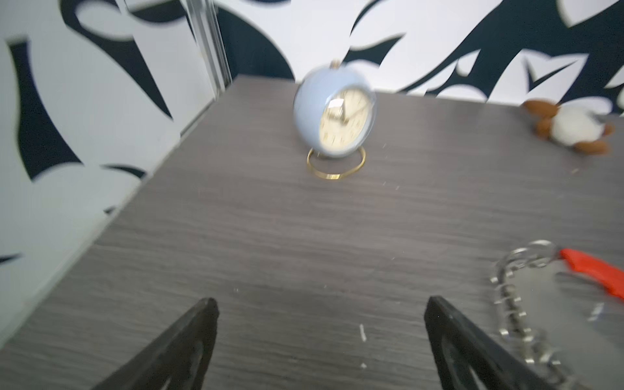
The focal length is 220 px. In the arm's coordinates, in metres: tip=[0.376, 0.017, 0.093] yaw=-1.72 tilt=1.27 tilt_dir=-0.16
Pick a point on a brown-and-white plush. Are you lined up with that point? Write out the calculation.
Brown-and-white plush: pixel (568, 125)
Where the gripper would land, going straight down: (314, 355)
Error right in the image ≈ 0.347 m
Error up in the image ≈ 0.232 m
Image right, in the arm's axes = (cos(yaw), sin(yaw)) = (cos(-1.72), sin(-1.72)) = (-0.149, -0.989)
Image up, in the arm's axes = (-sin(yaw), cos(yaw)) = (0.989, -0.149)
Move = error right × image right + error up × image up = 0.347 × (-0.149, -0.989) + 0.232 × (0.989, -0.149) = (0.178, -0.378) m
Goal = tip + move = (0.376, 0.017) + (0.178, -0.378) = (0.554, -0.361) m
Length of the move = √(0.178² + (-0.378)²) = 0.418 m
Lined up (within 0.02 m)? 0.418 ≥ 0.02, so no
